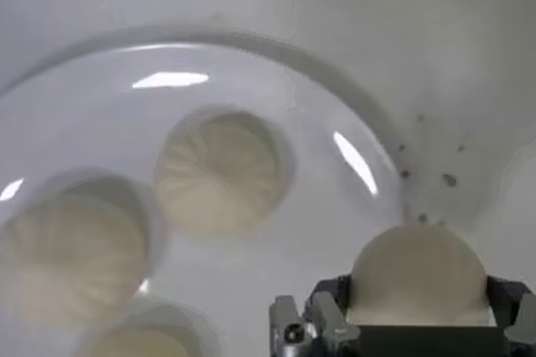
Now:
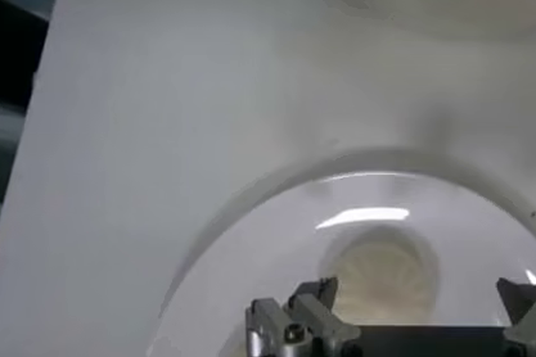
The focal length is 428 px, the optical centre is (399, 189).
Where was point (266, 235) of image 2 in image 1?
[115, 85]
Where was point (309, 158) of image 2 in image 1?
[188, 24]
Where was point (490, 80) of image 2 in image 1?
[397, 9]
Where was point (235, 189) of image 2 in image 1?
[93, 30]
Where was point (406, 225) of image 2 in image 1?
[273, 121]
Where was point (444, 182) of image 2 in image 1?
[320, 87]
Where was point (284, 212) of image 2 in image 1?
[142, 66]
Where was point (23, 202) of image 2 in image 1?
out of view
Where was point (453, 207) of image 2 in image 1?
[324, 114]
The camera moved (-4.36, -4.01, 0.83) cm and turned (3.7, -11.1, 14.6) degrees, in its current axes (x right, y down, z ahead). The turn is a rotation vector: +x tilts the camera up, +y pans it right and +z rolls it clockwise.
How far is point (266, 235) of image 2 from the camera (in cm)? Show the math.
In image 1: (115, 85)
Lens distortion: small
With the camera's turn undone = (115, 85) rotated by (-3.7, 11.1, -14.6) degrees = (212, 179)
Shift in y = 179 − 235 = -56 px
Pixels from centre = 179 − 189 = -10 px
Depth = (focal length × move down − pixels from centre × move ahead) ÷ shift = (428 × (-4.01) − (-10) × 0.83) ÷ (-56) = (-1716.28 − (-8.3)) ÷ (-56) = -1707.98 ÷ (-56) = 30.5 cm
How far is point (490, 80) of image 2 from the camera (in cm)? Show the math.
In image 1: (397, 9)
Lens distortion: small
With the camera's turn undone = (397, 9) rotated by (-3.7, 11.1, -14.6) degrees = (437, 35)
Shift in x = 437 − 490 = -53 px
Pixels from centre = 437 − 399 = 38 px
Depth = (focal length × move right − pixels from centre × move ahead) ÷ shift = (428 × (-4.36) − 38 × 0.83) ÷ (-53) = (-1866.08 − 31.54) ÷ (-53) = -1897.62 ÷ (-53) = 35.8 cm
